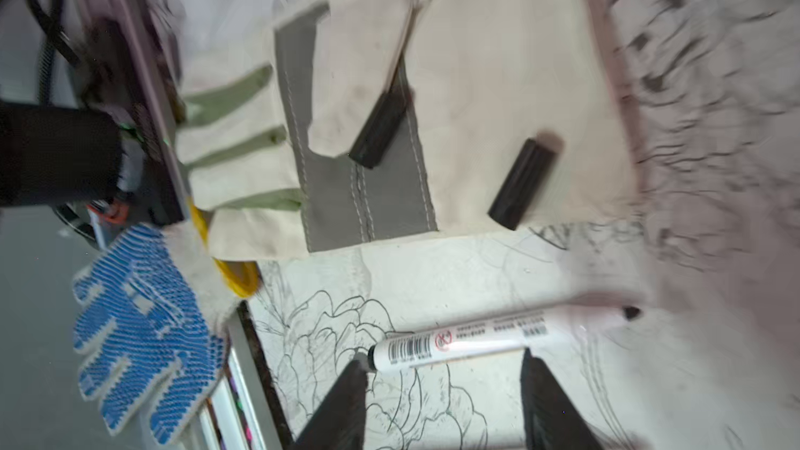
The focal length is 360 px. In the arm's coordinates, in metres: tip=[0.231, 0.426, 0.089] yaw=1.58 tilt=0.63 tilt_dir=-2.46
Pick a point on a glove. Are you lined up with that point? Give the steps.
Glove: at (155, 298)
Spot straight below the gripper: (505, 296)
Offset right in the picture ≈ -0.244 m
Offset up in the picture ≈ -0.027 m
Picture right, in the arm's axes = (cos(yaw), sin(yaw)) = (cos(1.58), sin(1.58)) = (-0.009, 1.000)
Picture up, in the arm's axes = (-sin(yaw), cos(yaw)) = (-1.000, -0.009)
Move = offset right × picture right + offset up × picture up = -0.244 × (-0.009, 1.000) + (-0.027) × (-1.000, -0.009) = (0.029, -0.244) m
Target = tip + move = (0.231, 0.426) + (0.029, -0.244) = (0.260, 0.182) m
Length of the move = √(0.029² + (-0.244)²) = 0.246 m
Lined up (within 0.02 m)? 0.246 ≥ 0.02, so no
